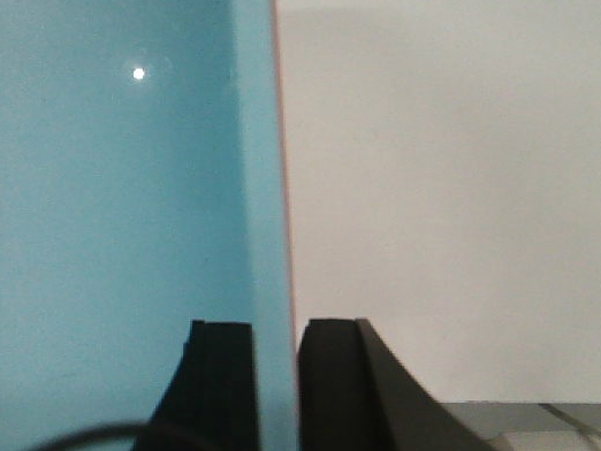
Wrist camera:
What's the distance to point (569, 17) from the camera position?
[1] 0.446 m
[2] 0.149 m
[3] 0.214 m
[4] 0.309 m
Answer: [4]
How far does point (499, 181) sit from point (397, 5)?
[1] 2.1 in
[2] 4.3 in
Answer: [2]
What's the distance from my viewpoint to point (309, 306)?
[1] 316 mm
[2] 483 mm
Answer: [1]
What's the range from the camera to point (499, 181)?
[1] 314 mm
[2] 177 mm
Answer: [1]
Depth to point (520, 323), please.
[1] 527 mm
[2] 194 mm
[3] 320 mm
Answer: [3]
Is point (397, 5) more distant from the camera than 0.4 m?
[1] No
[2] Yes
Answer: [1]
